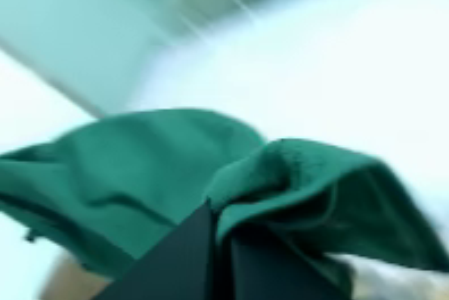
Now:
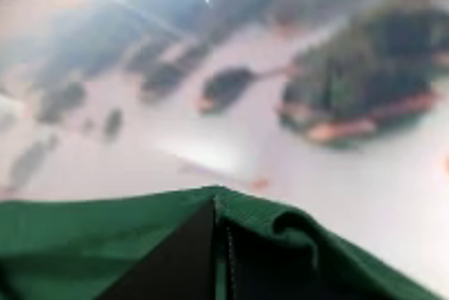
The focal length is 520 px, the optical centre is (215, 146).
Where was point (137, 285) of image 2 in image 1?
on the gripper
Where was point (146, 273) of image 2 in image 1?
on the gripper
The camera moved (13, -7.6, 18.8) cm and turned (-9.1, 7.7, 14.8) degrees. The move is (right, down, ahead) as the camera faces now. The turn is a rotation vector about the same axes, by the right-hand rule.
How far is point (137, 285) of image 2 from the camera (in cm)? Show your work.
In image 1: it moves with the camera, so can't triangulate
Estimated depth ≈ 13.0 cm
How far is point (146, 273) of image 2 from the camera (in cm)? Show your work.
In image 1: it moves with the camera, so can't triangulate
Estimated depth ≈ 13.7 cm
